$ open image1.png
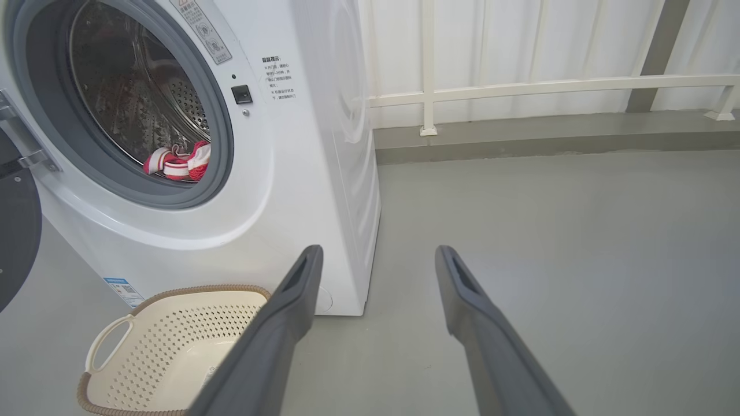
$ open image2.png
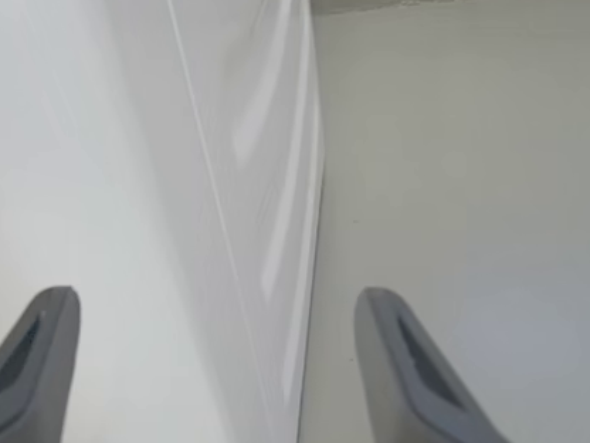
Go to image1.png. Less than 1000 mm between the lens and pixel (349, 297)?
yes
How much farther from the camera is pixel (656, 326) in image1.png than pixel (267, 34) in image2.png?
93 mm
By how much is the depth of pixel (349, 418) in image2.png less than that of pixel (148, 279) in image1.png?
78 mm
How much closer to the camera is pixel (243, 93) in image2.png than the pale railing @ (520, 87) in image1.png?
712 mm
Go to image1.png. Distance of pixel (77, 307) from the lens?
720 mm
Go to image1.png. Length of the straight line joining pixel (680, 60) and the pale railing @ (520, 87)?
531 mm
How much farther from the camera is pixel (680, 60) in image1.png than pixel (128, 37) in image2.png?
725 mm
